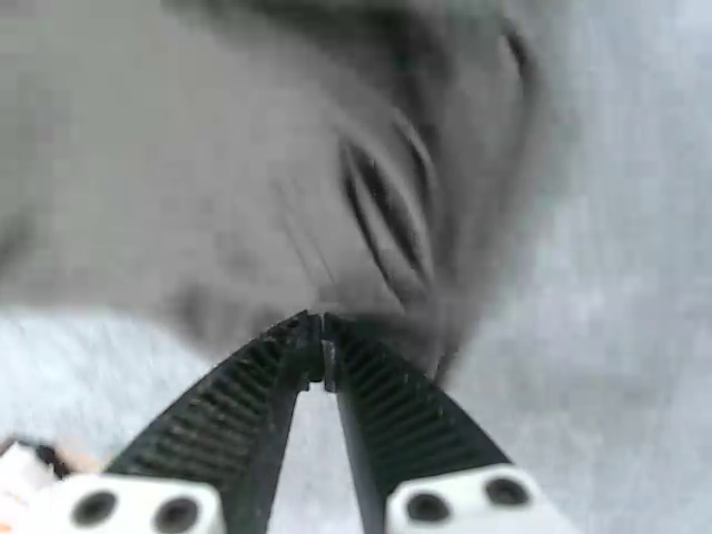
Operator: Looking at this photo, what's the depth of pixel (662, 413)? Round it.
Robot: 7 in
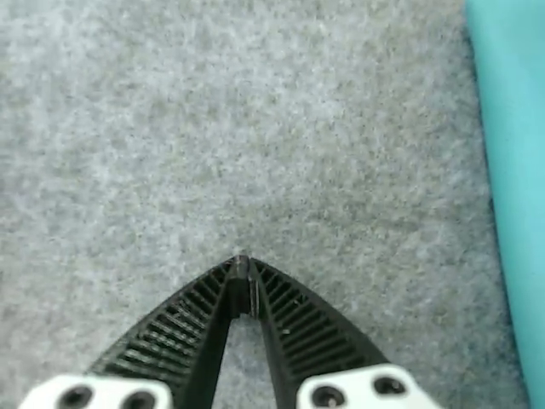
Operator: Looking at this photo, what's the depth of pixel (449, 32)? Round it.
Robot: 5 in
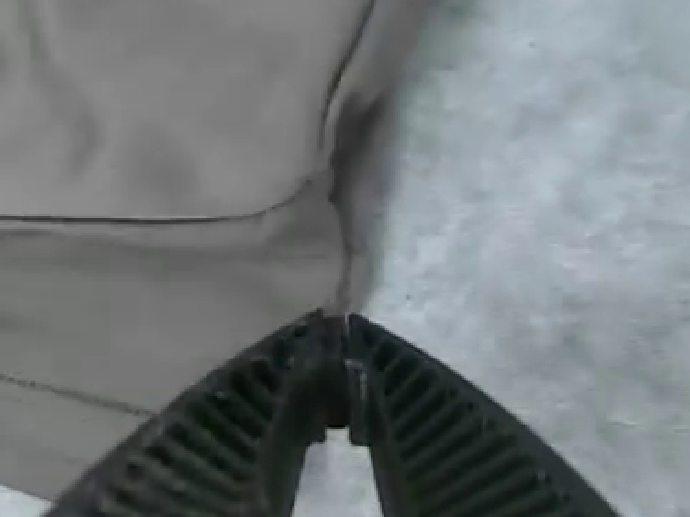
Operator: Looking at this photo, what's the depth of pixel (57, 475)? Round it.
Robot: 9 in
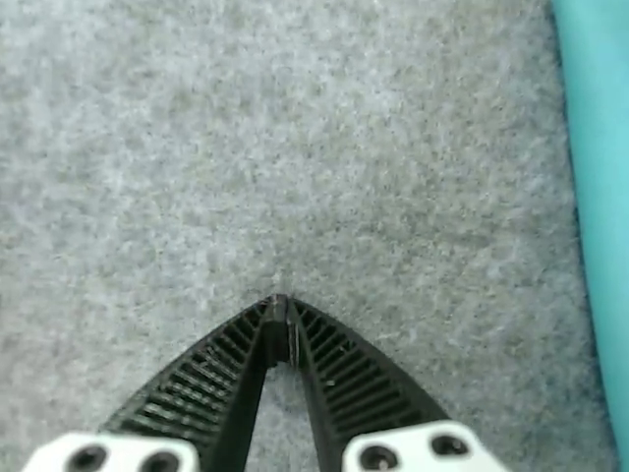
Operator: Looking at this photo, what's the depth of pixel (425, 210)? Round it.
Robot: 5 in
